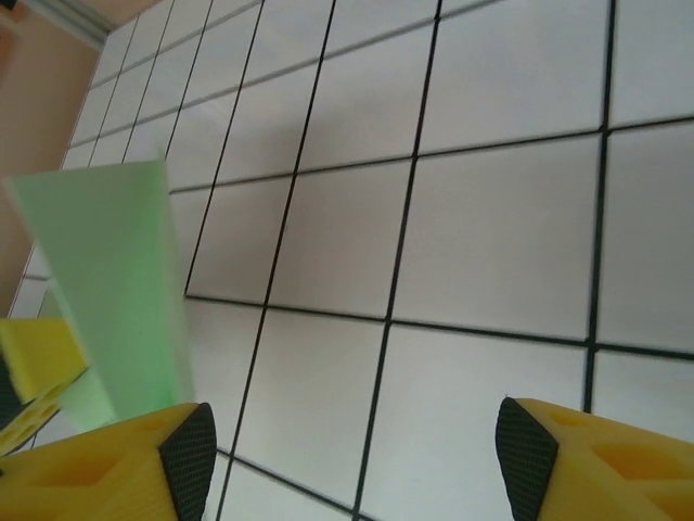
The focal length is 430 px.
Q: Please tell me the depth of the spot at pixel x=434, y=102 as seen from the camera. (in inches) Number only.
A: 10.3
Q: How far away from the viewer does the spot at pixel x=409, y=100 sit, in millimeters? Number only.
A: 273
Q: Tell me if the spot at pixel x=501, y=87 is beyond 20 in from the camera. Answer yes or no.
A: no
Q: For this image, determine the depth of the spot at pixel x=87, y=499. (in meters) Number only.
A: 0.058
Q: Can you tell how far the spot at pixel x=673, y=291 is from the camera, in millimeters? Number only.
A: 167
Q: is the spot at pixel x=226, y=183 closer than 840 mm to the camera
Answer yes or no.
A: yes
